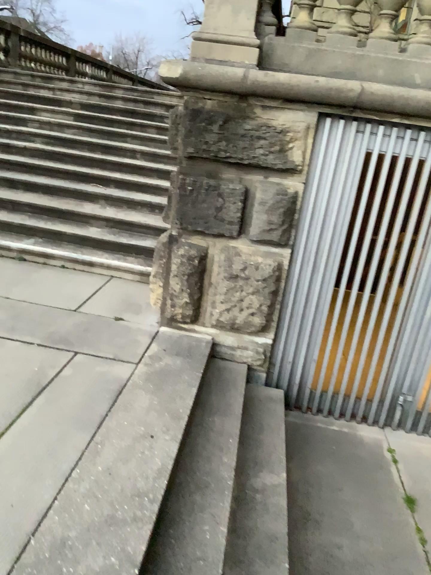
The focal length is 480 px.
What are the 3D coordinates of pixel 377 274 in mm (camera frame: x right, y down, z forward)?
(1115, -49, 3268)

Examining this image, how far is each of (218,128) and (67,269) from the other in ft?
6.82

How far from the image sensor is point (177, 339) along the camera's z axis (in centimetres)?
337

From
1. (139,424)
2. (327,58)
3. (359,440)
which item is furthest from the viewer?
(359,440)

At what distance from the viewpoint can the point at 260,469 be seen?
8.71ft

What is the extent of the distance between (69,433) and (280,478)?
117 cm

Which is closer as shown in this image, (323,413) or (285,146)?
(285,146)

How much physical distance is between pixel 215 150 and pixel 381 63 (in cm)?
116

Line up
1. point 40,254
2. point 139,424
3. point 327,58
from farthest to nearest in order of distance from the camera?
point 40,254 > point 327,58 > point 139,424

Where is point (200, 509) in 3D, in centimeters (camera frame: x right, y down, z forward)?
(-7, 101, 209)

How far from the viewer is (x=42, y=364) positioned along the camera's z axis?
2.80 m

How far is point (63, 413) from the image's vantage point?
93.7 inches

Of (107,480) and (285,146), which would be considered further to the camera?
(285,146)

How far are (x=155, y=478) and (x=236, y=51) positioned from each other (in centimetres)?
246

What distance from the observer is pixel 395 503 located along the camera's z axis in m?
2.85

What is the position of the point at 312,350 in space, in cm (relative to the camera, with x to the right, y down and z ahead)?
(73, 52, 357)

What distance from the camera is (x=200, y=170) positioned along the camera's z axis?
10.3ft

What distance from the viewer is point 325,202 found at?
3.20 m

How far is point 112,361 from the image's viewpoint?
116 inches

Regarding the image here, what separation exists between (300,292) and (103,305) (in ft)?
5.00

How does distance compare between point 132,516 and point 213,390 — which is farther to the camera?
point 213,390

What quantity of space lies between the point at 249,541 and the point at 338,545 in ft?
1.96

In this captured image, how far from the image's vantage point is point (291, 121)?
294cm
